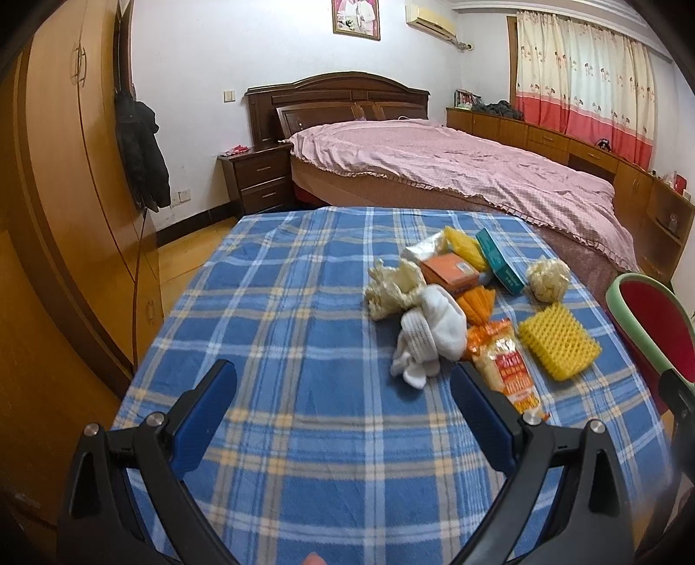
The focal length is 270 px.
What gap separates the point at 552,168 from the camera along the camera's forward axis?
1.178 meters

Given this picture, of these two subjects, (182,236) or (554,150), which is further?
(554,150)

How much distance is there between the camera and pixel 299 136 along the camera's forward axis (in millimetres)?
1639

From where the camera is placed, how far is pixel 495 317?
244 mm

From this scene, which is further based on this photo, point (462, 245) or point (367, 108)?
point (367, 108)

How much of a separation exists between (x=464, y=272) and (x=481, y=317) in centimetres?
4.4

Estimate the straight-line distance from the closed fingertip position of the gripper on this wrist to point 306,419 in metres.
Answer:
0.085

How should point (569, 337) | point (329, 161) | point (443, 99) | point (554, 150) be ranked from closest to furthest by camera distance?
1. point (569, 337)
2. point (329, 161)
3. point (554, 150)
4. point (443, 99)

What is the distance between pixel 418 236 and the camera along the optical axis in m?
0.389

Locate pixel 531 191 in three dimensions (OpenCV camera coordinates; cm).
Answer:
(65.3, -33.6, 72.1)

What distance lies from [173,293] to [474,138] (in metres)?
2.510

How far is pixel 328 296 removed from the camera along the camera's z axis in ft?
0.954

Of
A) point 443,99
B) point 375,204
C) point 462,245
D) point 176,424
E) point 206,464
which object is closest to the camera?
point 176,424

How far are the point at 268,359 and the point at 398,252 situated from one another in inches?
8.62

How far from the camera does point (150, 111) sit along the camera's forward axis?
86.5 cm

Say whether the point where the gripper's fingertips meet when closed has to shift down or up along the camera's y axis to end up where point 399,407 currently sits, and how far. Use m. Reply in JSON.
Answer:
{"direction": "down", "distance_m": 0.056}

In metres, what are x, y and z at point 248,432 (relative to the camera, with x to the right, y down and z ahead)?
(-0.072, 0.109, 0.170)

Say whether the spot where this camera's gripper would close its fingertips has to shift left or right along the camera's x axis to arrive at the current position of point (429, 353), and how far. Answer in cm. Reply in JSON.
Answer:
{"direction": "right", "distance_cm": 6.5}

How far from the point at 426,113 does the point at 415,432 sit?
331.8 centimetres

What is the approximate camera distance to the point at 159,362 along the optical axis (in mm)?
219

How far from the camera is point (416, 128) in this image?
77.26 inches

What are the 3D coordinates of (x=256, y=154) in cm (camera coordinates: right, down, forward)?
(-57.0, -85.8, 150.8)

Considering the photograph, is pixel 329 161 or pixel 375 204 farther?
pixel 329 161

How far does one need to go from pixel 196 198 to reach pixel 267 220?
1.653m

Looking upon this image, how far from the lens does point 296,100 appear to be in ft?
5.661

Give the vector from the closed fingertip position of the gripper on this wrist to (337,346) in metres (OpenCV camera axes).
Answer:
(-0.006, 0.018, 0.105)

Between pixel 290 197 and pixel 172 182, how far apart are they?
90.3cm
